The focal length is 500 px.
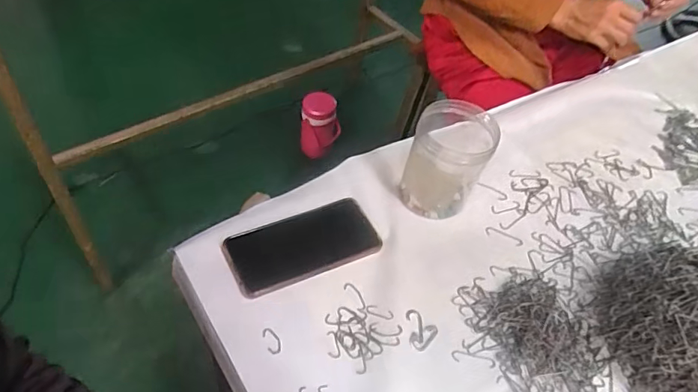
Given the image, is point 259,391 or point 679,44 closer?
point 259,391

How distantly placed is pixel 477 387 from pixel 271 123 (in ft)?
4.470

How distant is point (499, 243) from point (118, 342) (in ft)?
3.260

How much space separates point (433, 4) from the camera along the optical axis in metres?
1.030

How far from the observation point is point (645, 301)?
1.640ft

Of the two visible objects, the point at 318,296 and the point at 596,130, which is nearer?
the point at 318,296

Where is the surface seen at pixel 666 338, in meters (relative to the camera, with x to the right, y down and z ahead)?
(0.291, 0.132, 0.482)

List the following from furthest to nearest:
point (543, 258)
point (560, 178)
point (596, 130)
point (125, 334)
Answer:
1. point (125, 334)
2. point (596, 130)
3. point (560, 178)
4. point (543, 258)

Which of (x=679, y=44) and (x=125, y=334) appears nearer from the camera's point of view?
(x=679, y=44)

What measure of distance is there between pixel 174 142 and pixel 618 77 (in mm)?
1281

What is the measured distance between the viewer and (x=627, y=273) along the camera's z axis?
536mm

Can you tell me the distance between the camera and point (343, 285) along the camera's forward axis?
0.544m

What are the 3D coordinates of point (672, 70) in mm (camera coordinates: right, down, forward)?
(542, -209, 913)

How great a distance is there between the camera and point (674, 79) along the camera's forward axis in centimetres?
89.5

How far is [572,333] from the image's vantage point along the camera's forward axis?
1.742 ft

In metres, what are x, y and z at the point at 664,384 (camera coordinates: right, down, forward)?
(0.293, 0.177, 0.487)

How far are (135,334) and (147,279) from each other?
6.43 inches

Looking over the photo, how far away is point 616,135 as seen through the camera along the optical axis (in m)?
0.768

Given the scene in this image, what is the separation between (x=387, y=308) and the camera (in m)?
0.532

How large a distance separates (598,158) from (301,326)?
0.492m

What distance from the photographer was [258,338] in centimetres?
48.7

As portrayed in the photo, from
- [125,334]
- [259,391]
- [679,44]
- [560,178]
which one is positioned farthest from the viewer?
[125,334]

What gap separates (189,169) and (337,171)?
1.177m
